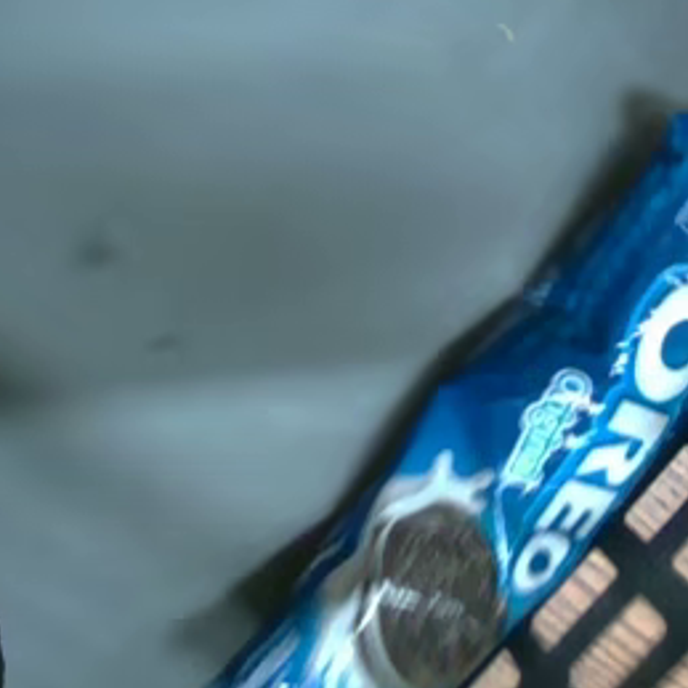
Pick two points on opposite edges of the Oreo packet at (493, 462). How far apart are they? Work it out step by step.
Real size ≈ 5.4 cm
Edge pixels: (426, 405), (588, 543)
Size in pixels = √((588 - 426)² + (543 - 405)²) = 213 px
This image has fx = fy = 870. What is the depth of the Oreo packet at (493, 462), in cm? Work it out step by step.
Distance from the camera = focal length · real size / size in pixels = 870 · 5.4 / 213 = 22.1 cm
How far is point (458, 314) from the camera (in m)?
0.23
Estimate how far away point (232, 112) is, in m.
0.21
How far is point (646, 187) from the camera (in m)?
0.21
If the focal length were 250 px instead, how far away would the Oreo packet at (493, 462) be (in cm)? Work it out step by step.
Distance from the camera = focal length · real size / size in pixels = 250 · 5.4 / 213 = 6.3 cm
